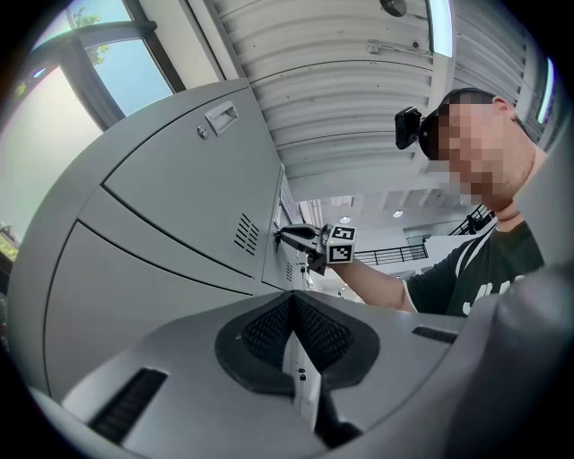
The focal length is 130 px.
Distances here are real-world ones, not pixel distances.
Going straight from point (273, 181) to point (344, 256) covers 301 millimeters.
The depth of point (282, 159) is 1611 millimeters.
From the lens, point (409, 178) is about 1396 millimeters away.
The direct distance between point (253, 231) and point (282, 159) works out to 1597 millimeters.
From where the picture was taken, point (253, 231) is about 277 millimeters away.
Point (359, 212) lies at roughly 5452 millimeters from the camera.
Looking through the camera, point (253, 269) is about 262 millimeters away.
